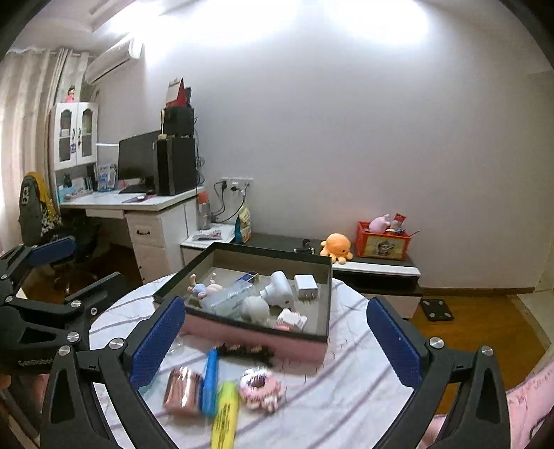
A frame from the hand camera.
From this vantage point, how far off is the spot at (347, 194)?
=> 1.37m
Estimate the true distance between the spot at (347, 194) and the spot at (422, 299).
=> 1.05m
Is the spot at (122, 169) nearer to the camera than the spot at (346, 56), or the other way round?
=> The spot at (346, 56)
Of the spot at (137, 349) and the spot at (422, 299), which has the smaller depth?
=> The spot at (137, 349)
